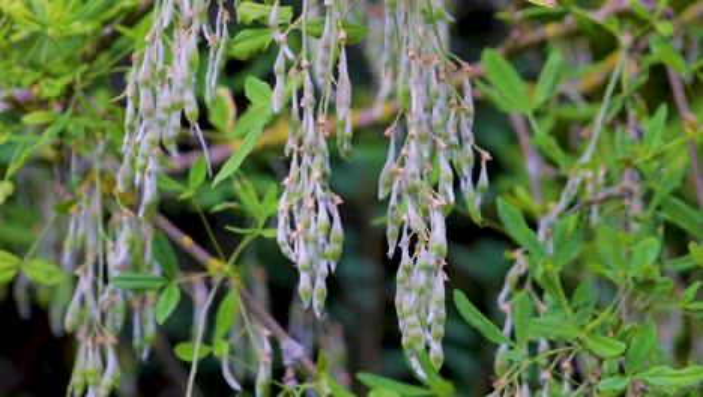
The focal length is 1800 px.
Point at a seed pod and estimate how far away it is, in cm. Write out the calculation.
Location: (325, 48)
Edges: (320, 86), (331, 6)
Apparent span = sqrt((331 - 320)**2 + (86 - 6)**2) = 81 px
Real span ~ 2.8 cm
Depth = focal length * real span / apparent span = 1800 * 2.8 / 81 = 62.2 cm
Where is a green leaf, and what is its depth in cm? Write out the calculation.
Location: (505, 81)
Edges: (484, 50), (526, 113)
Apparent span = sqrt((526 - 484)**2 + (113 - 50)**2) = 76 px
Real span ~ 3.5 cm
Depth = focal length * real span / apparent span = 1800 * 3.5 / 76 = 82.9 cm
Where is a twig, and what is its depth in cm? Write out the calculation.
Location: (242, 290)
Edges: (156, 214), (316, 369)
Apparent span = sqrt((316 - 156)**2 + (369 - 214)**2) = 223 px
Real span ~ 9.7 cm
Depth = focal length * real span / apparent span = 1800 * 9.7 / 223 = 78.3 cm
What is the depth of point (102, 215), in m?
0.783
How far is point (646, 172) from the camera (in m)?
0.790
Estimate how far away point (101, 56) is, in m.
0.820
